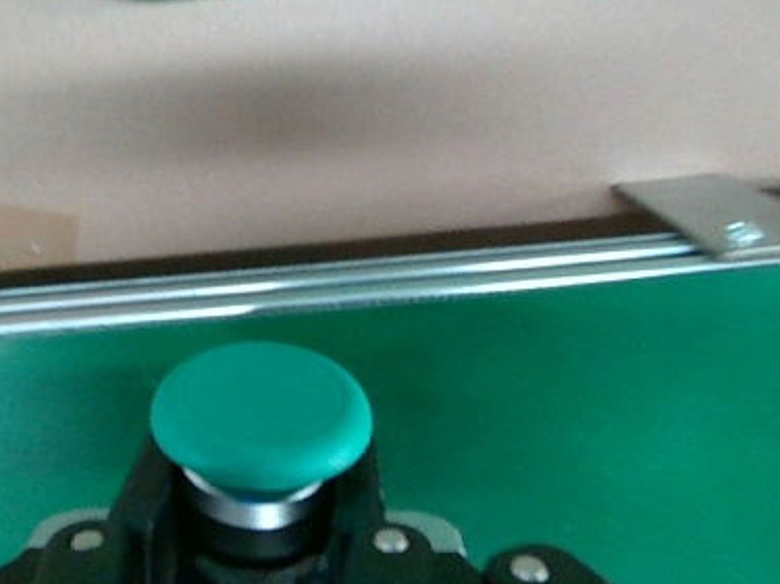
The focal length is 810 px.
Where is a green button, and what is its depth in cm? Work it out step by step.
Position in the image: (258, 416)
Endpoints: (150, 418), (371, 418)
Apparent size = 371 - 150 = 221 px
Actual size ≈ 3.8 cm
Distance from the camera = focal length × actual size / apparent size = 810 × 3.8 / 221 = 13.9 cm
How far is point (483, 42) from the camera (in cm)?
24.3
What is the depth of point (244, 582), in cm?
13.0
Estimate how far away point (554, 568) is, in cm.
10.8
